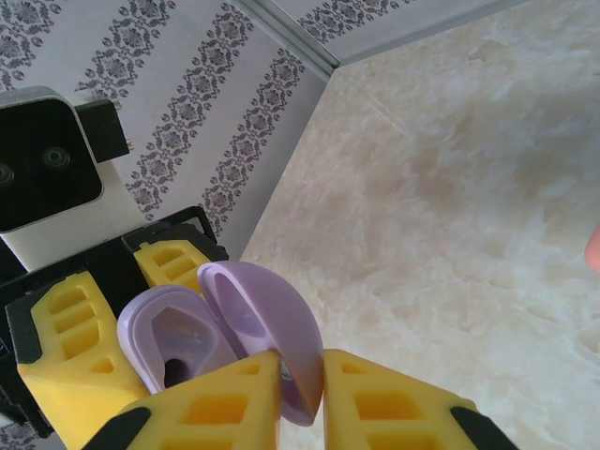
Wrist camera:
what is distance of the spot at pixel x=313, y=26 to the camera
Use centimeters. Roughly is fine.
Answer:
Looks like 71 cm.
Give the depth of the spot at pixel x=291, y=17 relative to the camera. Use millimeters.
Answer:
That's 718 mm.
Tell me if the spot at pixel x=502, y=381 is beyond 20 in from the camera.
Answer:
No.
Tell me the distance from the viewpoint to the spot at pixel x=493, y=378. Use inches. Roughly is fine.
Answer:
Maybe 11 in.
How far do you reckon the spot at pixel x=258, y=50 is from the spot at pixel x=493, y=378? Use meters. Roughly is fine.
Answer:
Somewhere around 0.70 m.
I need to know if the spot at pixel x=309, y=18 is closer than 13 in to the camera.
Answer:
No.
